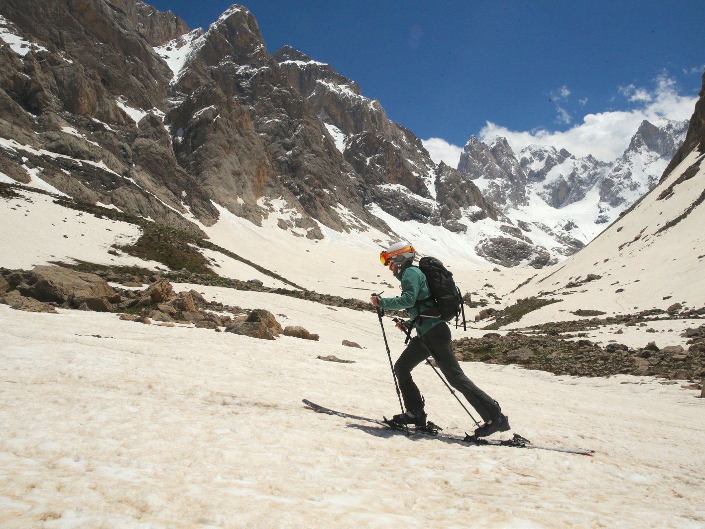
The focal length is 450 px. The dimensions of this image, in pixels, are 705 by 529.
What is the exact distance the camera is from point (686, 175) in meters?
61.9

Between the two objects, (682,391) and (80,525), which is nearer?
(80,525)

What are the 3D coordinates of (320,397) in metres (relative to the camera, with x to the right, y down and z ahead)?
(-0.62, 2.60, 8.81)

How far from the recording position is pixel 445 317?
7.11 meters

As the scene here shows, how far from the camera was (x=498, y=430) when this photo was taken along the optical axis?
22.6ft

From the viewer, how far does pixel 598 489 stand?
16.7 ft

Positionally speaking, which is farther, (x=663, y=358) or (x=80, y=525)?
(x=663, y=358)

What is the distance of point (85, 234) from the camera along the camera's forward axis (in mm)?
38795

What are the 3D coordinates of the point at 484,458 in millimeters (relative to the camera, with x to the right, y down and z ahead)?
(1768, 2582, 5940)

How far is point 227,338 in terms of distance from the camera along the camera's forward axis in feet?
43.9

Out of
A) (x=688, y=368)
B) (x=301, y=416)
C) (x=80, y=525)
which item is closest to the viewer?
(x=80, y=525)

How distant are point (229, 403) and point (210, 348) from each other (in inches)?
180

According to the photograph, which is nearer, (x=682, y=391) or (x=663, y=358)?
(x=682, y=391)

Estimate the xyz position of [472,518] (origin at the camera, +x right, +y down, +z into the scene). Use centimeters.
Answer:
(105, 221, 389)

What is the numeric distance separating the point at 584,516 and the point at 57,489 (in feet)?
14.7

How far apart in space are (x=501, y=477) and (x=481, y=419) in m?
3.80

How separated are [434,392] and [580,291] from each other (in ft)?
122

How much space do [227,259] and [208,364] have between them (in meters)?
42.8

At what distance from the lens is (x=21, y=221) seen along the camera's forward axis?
121 ft

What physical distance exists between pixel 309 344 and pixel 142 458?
37.3ft

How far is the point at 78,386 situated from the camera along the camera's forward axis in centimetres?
698

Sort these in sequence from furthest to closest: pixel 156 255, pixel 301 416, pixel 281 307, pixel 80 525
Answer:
pixel 156 255, pixel 281 307, pixel 301 416, pixel 80 525

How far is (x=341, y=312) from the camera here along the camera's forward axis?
31208 mm
